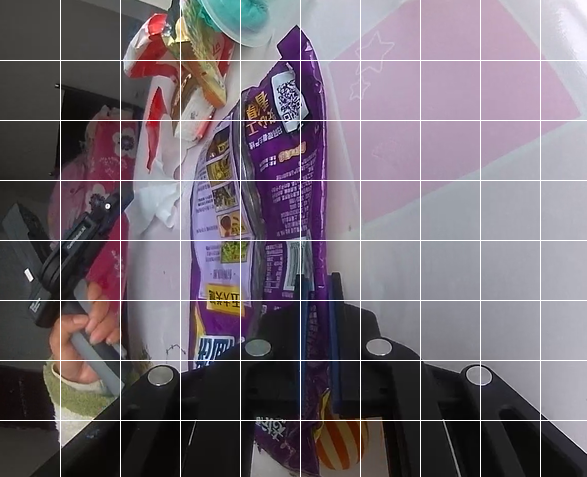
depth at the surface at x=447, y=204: 4in
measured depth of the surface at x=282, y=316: 4in
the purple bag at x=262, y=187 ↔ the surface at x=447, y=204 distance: 4in
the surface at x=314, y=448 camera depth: 5in
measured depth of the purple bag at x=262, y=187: 7in
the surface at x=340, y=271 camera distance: 6in
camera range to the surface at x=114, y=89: 72in
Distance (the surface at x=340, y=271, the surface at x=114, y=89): 94in
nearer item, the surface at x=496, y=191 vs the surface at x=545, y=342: the surface at x=545, y=342
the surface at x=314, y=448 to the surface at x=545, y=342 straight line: 4in
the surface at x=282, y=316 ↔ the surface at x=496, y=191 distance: 3in
